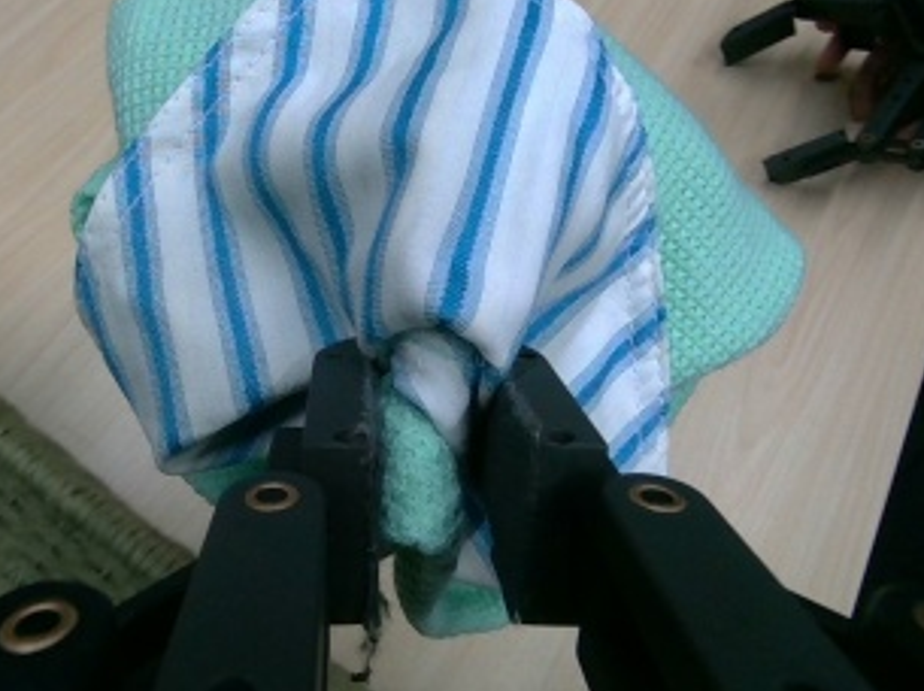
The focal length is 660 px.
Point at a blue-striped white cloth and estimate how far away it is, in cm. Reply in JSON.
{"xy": [377, 189], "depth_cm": 9.2}
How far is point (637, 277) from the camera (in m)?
0.106
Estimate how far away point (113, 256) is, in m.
0.100
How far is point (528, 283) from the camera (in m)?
0.086
